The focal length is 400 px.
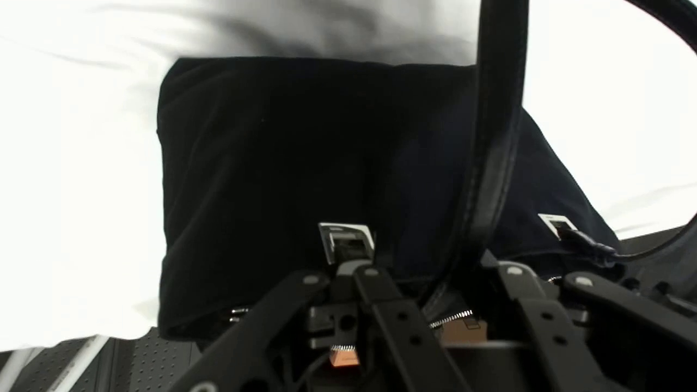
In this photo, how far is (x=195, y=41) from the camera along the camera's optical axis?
0.973ft

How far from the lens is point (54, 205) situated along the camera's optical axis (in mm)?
342

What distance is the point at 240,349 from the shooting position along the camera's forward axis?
9.1 centimetres

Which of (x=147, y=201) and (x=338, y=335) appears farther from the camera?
(x=147, y=201)

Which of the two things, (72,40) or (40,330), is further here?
(40,330)

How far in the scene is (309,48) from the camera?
1.044ft

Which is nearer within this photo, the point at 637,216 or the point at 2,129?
the point at 2,129

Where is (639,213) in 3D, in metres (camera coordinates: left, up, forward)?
(-0.371, -0.020, 0.514)

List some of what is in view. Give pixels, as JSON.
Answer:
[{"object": "strap", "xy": [499, 109]}]

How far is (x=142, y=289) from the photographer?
1.323 feet

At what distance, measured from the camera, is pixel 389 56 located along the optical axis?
0.334m

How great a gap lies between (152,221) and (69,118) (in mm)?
109

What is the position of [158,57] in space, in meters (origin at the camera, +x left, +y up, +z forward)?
(0.143, 0.105, 0.297)

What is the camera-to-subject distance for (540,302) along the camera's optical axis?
0.103 metres

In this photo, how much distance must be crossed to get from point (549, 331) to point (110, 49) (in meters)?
0.323

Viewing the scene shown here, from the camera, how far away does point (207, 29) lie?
294 millimetres

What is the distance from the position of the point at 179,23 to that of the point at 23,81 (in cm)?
12.0

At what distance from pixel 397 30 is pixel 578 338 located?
0.289 m
